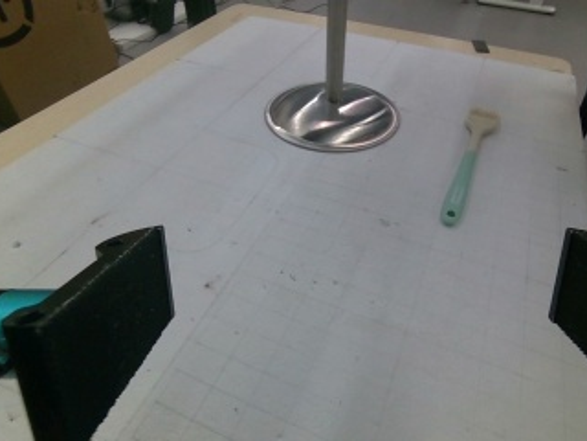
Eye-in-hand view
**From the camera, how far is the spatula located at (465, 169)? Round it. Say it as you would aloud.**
fourteen inches

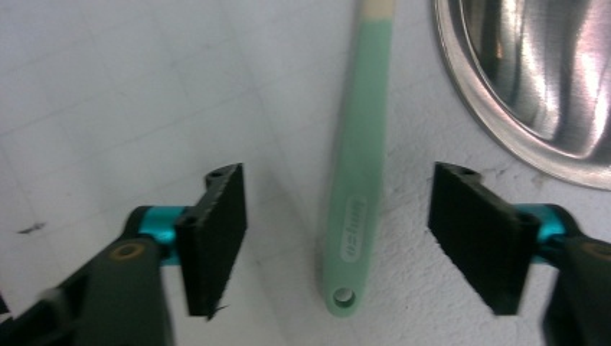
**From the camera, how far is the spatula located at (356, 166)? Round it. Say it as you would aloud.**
five inches

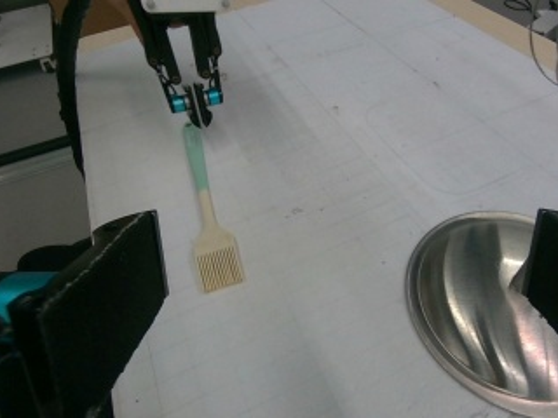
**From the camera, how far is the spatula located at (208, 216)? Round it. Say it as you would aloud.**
thirteen inches

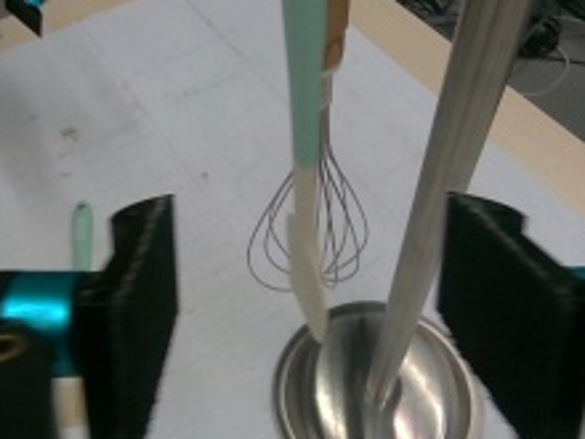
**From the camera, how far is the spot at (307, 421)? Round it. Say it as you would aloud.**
sixteen inches

